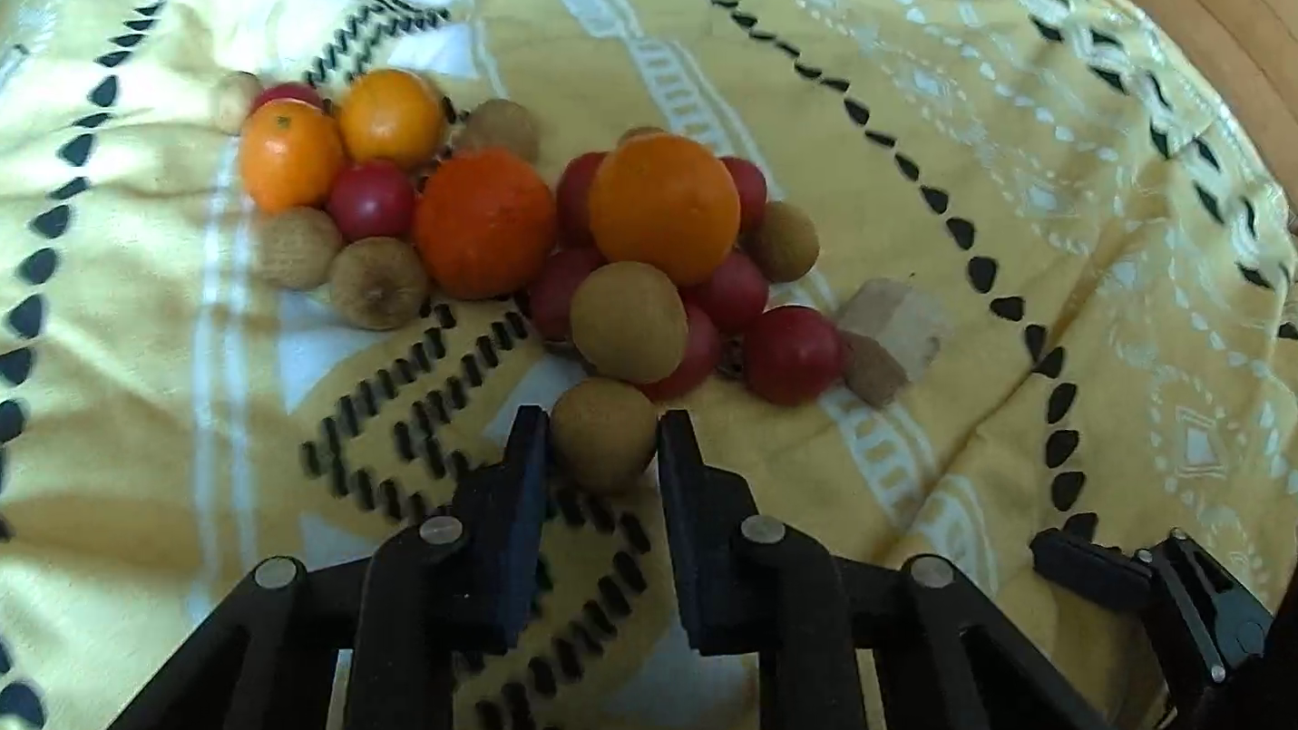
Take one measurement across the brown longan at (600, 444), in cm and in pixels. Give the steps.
Actual size ≈ 2.5 cm
Edges: (594, 492), (609, 379)
Size in pixels = sqrt((609 - 594)^2 + (492 - 379)^2) = 114 px
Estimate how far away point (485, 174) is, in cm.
14.1
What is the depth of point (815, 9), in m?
0.306
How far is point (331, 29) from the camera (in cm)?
18.0
